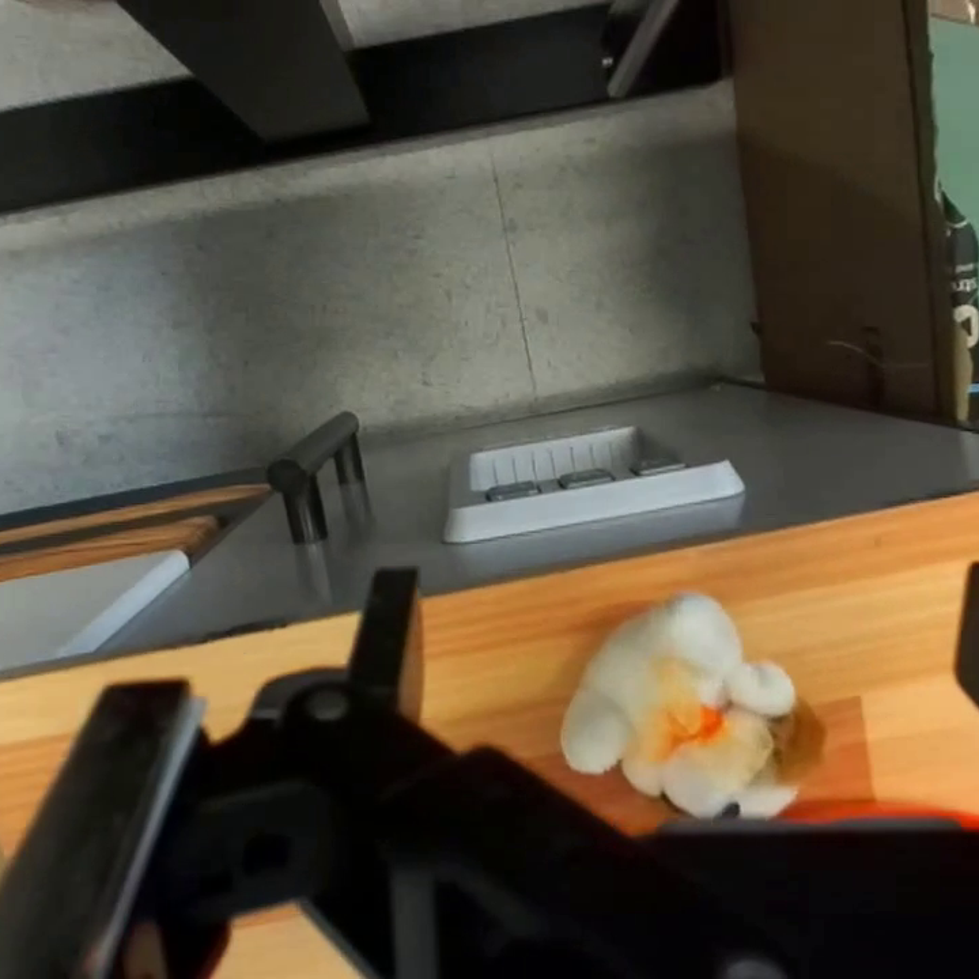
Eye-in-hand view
How wide does the hand have to open to take the stuffed animal? (Unit: metres) Reply in plain English.

It measures about 0.044m.

Can you tell how far the stuffed animal is from the camera? (Unit: metres) Reply in plain English.

Depth: 0.213m.

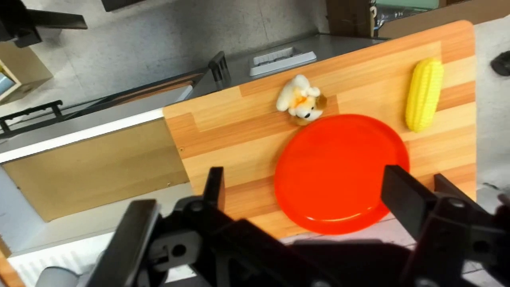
Can you tell how far the plate is from the camera? (Unit: metres) Reply in plain English.

Depth: 0.414m.

